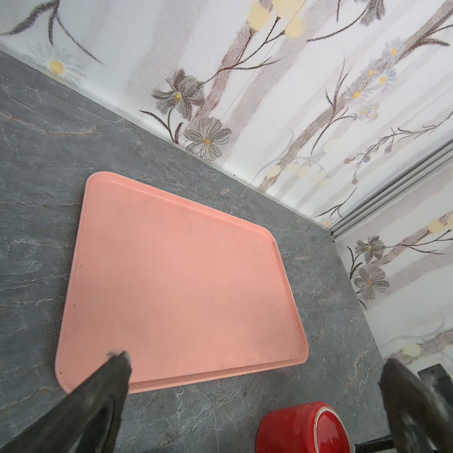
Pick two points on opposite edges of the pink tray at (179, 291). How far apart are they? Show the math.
True size ~ 27.7 cm
Opposite edges: (177, 385), (207, 207)
Apparent size = sqrt((207 - 177)**2 + (385 - 207)**2) = 181 px
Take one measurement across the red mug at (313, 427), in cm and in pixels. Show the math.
True size ~ 10.6 cm
Opposite edges: (259, 427), (343, 427)
Apparent size = 343 - 259 = 84 px
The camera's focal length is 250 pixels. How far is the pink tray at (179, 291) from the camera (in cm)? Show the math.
Depth = focal length * true size / apparent size = 250 * 27.7 / 181 = 38.3 cm
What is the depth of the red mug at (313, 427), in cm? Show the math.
Depth = focal length * true size / apparent size = 250 * 10.6 / 84 = 31.5 cm
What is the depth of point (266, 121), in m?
0.600
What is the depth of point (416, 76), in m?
0.596
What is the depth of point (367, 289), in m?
0.838
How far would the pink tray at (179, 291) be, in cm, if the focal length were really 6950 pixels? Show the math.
Depth = focal length * true size / apparent size = 6950 * 27.7 / 181 = 1063.6 cm
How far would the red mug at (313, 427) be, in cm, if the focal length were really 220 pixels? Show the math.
Depth = focal length * true size / apparent size = 220 * 10.6 / 84 = 27.8 cm
